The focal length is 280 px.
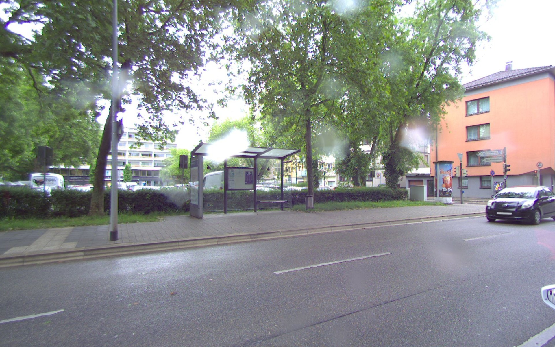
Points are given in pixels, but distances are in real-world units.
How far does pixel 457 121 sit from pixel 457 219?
26.5 m

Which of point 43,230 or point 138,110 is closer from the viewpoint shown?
point 43,230

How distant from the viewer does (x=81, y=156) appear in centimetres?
5572

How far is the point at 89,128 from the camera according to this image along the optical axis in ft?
162

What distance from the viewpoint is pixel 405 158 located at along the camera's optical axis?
810 inches

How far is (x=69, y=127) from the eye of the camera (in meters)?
45.4

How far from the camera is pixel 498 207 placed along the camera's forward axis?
1184 cm

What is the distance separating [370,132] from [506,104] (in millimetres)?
14040

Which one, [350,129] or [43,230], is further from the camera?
[350,129]

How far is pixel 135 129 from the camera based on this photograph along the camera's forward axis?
15193mm

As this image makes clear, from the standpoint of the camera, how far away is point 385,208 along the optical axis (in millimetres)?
14276

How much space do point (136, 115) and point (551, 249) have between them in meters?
17.0

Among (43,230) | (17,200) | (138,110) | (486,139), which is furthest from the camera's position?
(486,139)

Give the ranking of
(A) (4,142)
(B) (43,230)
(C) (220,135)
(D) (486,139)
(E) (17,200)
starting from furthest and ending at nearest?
(C) (220,135) → (D) (486,139) → (A) (4,142) → (E) (17,200) → (B) (43,230)

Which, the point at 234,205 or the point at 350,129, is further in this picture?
the point at 350,129

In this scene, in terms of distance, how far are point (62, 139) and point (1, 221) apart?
158 ft

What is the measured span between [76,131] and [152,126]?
39.5 m

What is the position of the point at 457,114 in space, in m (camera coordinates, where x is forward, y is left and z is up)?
(33.21, -20.74, 6.82)

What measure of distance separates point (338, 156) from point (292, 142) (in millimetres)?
10783

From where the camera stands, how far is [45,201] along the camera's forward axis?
11.3 meters

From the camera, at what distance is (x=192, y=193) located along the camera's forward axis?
1384 centimetres

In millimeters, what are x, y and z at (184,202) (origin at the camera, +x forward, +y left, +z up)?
(13735, 4587, -1245)

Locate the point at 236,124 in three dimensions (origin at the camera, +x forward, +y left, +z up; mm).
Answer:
(39511, 6070, 6778)
